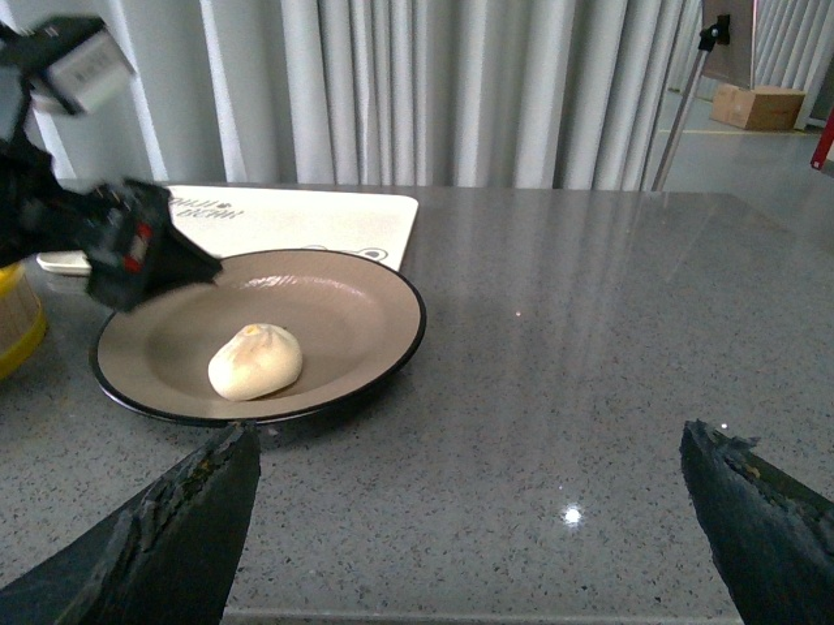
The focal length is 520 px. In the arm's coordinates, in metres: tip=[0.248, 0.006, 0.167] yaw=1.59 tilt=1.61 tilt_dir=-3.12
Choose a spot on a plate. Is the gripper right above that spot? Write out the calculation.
Plate: at (355, 315)
Spot straight below the gripper: below the image
Error right in the image ≈ -0.060 m
Error up in the image ≈ 0.288 m
Image right, in the arm's axes = (cos(yaw), sin(yaw)) = (cos(1.59), sin(1.59)) = (-0.019, 1.000)
Image up, in the arm's axes = (-sin(yaw), cos(yaw)) = (-1.000, -0.019)
Move = error right · image right + error up · image up = -0.060 · (-0.019, 1.000) + 0.288 · (-1.000, -0.019) = (-0.287, -0.065) m
Goal = tip + move = (0.248, 0.006) + (-0.287, -0.065) = (-0.039, -0.059) m
Distance to move = √((-0.287)² + (-0.065)²) = 0.294 m
Lined up (within 0.02 m)? 0.294 ≥ 0.02, so no
